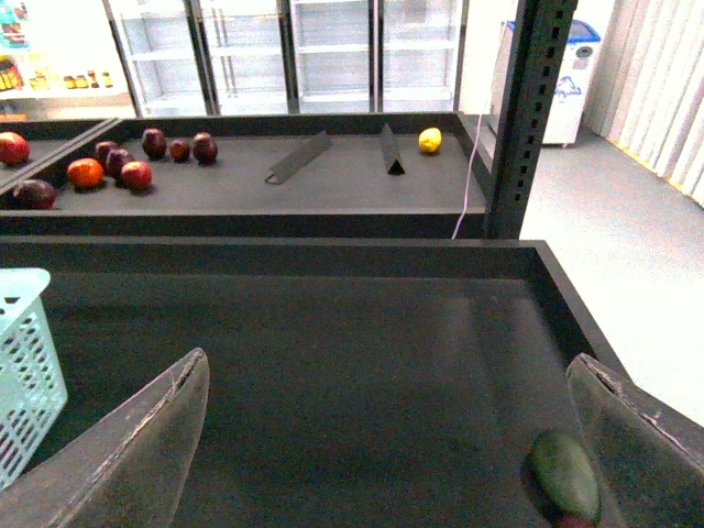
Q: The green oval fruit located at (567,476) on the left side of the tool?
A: No
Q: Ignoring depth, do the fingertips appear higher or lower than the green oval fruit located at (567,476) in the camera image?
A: Higher
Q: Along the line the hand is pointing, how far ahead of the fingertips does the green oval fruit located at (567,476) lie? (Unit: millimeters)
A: Approximately 197 mm
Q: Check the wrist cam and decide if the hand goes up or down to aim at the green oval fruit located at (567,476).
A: Down
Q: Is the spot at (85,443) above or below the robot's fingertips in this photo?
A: Below
